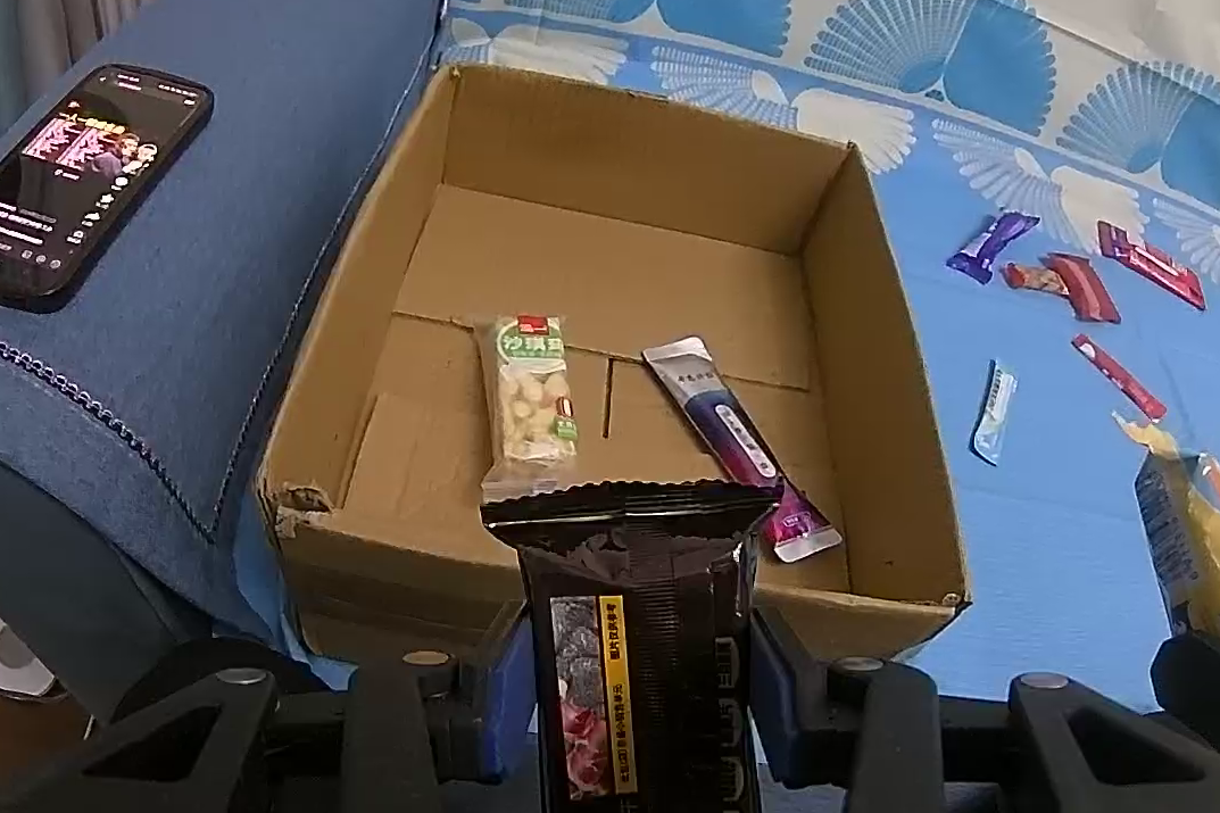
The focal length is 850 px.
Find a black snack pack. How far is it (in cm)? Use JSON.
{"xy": [645, 681], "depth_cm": 13.6}
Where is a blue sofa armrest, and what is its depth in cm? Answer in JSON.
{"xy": [247, 137], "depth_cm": 39.5}
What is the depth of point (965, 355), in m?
0.623
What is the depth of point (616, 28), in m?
0.765
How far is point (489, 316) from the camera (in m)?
0.505
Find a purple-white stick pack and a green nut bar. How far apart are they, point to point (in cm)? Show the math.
Purple-white stick pack: at (737, 441), depth ≈ 46.6 cm
Green nut bar: at (533, 398), depth ≈ 43.7 cm
Gap in the image plane ≈ 11.1 cm
Depth gap = 46.6 - 43.7 = 2.9 cm
Total distance = √(gap in the image plane² + depth gap²) = √(11.1² + 2.9²) = 11.5 cm
